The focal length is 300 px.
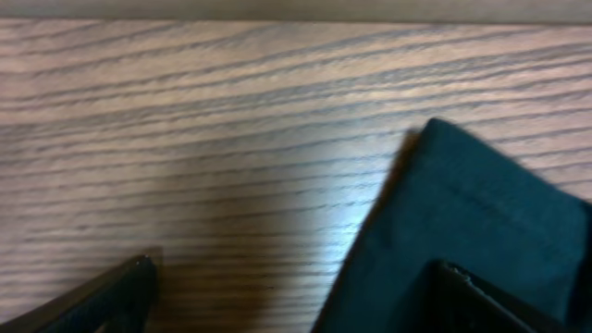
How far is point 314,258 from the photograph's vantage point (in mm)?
102

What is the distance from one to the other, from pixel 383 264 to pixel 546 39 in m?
0.114

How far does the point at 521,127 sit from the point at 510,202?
0.106 feet

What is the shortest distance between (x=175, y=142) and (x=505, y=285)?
123 millimetres

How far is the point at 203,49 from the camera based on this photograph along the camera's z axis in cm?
11.8

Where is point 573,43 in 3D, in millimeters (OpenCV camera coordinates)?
(113, -50, 122)

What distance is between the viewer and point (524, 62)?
0.119 metres

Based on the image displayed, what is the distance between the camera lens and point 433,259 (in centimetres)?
9.9

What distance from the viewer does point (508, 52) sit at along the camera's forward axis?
120 mm

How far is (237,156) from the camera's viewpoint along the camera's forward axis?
0.358ft

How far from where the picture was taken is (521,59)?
120mm

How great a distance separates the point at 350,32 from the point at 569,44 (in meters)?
0.090

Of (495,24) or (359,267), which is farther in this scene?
(495,24)

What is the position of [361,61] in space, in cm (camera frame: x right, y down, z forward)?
(2.5, -4.2, 11.8)

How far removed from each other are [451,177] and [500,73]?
5.1 cm

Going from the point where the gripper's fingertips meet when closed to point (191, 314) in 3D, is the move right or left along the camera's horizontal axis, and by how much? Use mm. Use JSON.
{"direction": "left", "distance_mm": 33}

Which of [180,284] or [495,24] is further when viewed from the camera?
[495,24]

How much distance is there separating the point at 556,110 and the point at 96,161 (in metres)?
0.174

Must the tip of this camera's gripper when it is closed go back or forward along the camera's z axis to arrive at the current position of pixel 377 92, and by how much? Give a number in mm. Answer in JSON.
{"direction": "forward", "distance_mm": 20}

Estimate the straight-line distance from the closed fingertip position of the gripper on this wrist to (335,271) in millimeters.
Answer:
15

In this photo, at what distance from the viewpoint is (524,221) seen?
0.101m

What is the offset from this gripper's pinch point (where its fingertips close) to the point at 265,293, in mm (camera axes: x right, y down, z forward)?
(-9, 8, 4)

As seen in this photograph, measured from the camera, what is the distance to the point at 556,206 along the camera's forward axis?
0.332 feet

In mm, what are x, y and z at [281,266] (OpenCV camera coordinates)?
(-5, 34, 101)
